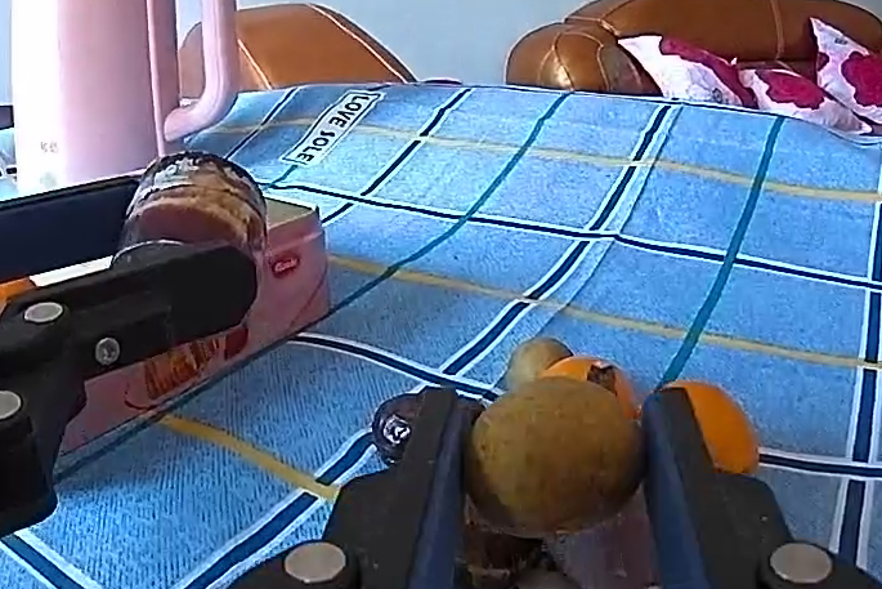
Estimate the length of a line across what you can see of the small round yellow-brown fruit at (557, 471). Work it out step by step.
Physical span ≈ 2.3 cm
Edge pixels: (520, 388), (582, 528)
Apparent span = √((582 - 520)² + (528 - 388)²) = 153 px
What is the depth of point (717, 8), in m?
2.982
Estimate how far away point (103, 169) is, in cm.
49.4
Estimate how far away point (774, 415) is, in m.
0.275
